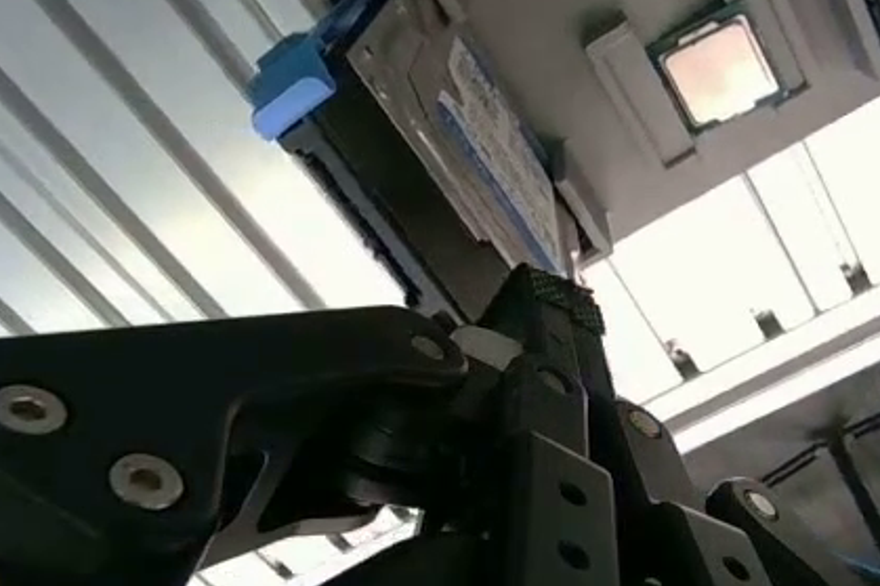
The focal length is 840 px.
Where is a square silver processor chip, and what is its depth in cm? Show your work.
Pixel: (719, 76)
Edge pixels: (696, 27), (739, 113)
Apparent size = √((739 - 696)² + (113 - 27)²) = 96 px
True size ≈ 3.4 cm
Distance from the camera = focal length × true size / apparent size = 840 × 3.4 / 96 = 29.8 cm
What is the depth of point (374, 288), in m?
0.357
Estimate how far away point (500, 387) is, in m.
0.118
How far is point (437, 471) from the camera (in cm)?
11.1
